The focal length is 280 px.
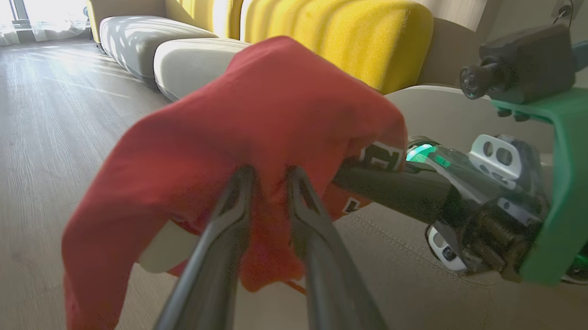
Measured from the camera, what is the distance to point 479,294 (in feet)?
1.347

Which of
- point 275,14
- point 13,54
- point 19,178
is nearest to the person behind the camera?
point 19,178

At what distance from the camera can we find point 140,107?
1519mm

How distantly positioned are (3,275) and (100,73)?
175.5 cm

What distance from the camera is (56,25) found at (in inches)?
105.00

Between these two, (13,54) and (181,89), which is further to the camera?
(13,54)

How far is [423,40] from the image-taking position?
118.9cm

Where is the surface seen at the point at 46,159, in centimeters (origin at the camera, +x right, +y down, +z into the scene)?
(-99.4, -1.7, 104.2)

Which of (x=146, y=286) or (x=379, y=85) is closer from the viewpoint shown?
(x=146, y=286)

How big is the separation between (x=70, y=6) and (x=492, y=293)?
4023 millimetres

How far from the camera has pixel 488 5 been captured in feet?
3.754

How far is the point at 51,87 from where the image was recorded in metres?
1.645

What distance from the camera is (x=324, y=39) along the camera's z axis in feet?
4.408

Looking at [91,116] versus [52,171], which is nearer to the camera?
[52,171]

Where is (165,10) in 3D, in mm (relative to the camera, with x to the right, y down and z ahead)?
(-1212, -1463, 2441)

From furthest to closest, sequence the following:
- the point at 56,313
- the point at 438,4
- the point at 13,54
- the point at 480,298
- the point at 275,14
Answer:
the point at 13,54 → the point at 275,14 → the point at 438,4 → the point at 56,313 → the point at 480,298

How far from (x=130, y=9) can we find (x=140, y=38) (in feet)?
3.495

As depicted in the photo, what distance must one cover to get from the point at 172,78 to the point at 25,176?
75.1 cm

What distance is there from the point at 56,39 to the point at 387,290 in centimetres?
381.9

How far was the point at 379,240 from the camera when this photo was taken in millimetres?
472

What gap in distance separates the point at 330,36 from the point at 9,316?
57.46 inches

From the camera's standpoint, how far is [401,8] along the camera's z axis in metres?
1.097

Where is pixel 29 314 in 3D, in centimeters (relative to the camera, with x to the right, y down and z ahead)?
(-59.2, 33.9, 59.2)
